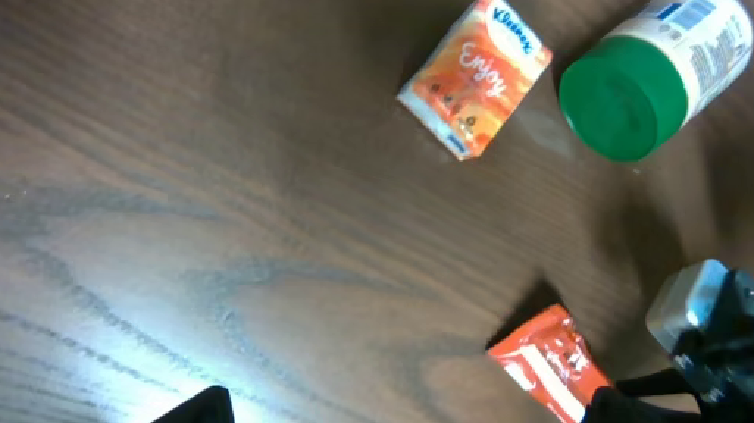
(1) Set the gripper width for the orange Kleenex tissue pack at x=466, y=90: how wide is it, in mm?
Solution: 51 mm
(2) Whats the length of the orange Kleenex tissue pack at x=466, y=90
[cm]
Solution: 7.6 cm
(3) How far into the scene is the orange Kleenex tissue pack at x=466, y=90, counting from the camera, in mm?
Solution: 240 mm
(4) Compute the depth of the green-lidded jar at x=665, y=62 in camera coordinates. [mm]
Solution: 236 mm
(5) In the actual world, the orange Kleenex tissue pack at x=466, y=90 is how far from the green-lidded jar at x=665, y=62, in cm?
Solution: 10.0 cm
